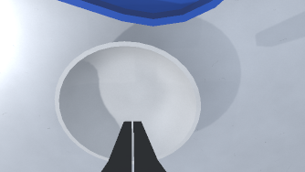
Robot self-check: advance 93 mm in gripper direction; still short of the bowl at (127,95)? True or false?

False

